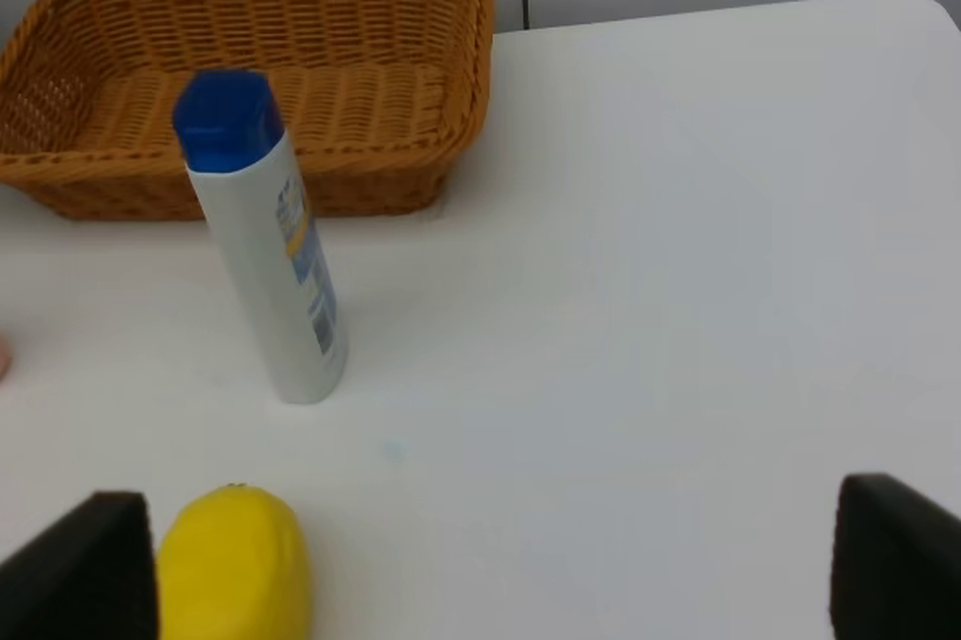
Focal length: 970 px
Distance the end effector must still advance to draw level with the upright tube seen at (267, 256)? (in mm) 272
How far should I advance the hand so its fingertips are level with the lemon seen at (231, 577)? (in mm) 191
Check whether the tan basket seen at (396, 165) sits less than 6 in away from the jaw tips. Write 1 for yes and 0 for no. 0
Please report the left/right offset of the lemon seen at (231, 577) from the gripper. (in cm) left: 8.7
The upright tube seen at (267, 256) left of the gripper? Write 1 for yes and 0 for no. 1
